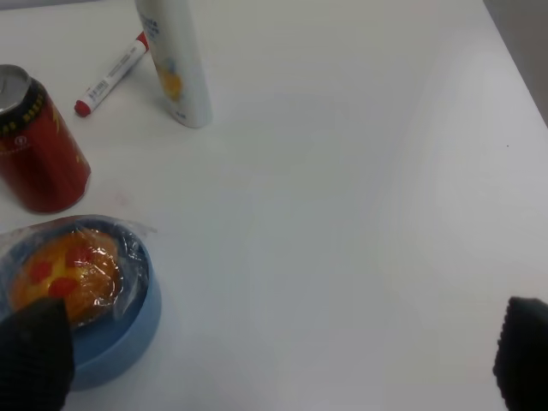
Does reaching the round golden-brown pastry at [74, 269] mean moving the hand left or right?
My answer: left.
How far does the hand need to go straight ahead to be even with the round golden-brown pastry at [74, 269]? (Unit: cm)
Around 15.8 cm to go.
